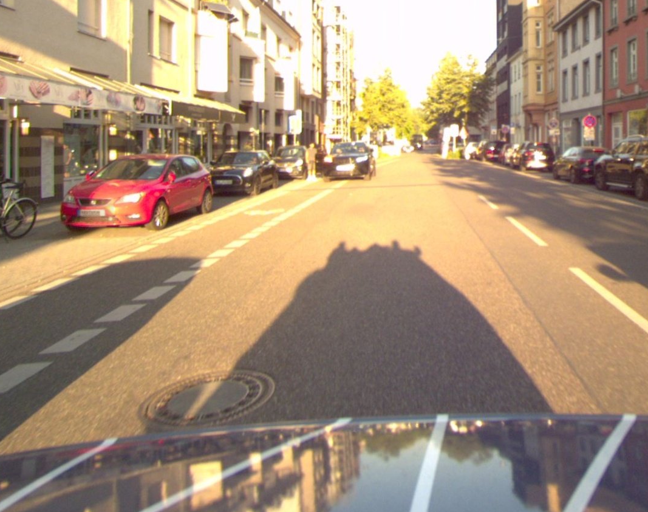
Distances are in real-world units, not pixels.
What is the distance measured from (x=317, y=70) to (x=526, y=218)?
4113cm

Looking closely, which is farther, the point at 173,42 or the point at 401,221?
the point at 173,42

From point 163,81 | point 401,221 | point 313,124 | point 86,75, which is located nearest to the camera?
point 401,221

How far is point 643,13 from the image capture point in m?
20.9

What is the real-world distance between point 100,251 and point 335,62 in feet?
174

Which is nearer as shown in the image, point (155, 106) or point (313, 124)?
point (155, 106)

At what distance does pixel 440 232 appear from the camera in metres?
9.57

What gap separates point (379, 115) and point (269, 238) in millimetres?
42774

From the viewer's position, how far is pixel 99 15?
58.7ft

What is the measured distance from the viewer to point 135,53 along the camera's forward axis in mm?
19949

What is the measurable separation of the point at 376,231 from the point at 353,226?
0.76 meters

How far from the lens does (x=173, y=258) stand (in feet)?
30.9

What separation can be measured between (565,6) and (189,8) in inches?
995

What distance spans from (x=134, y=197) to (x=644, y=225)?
9609mm

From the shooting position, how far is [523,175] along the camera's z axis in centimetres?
2512

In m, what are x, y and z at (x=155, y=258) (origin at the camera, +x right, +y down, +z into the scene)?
(-2.47, -0.04, 9.54)

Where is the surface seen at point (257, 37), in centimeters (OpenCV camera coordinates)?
(-372, -1243, 3144)

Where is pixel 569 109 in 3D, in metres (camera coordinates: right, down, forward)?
(16.34, -9.37, 33.38)

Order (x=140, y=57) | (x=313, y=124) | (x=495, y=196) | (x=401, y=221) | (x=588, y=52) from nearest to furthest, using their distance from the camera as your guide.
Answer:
1. (x=401, y=221)
2. (x=495, y=196)
3. (x=140, y=57)
4. (x=588, y=52)
5. (x=313, y=124)

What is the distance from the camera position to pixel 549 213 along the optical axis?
1149 cm

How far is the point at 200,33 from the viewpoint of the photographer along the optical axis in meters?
24.9

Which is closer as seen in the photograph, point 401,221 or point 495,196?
point 401,221

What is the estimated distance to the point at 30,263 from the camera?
960cm
